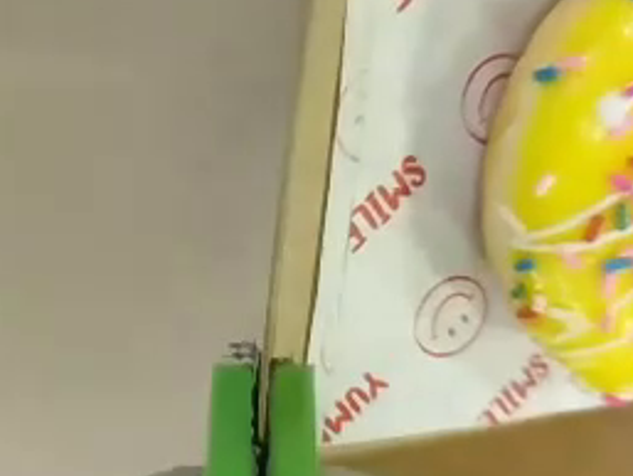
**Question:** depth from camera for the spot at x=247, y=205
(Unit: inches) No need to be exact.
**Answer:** 14

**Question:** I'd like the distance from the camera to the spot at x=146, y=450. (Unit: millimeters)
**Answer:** 405

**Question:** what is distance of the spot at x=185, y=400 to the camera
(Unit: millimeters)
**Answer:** 390

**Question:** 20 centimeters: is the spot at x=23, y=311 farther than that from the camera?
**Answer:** yes

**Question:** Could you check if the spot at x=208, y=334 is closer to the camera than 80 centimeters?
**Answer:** yes

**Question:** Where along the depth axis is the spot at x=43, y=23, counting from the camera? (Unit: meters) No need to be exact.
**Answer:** 0.31

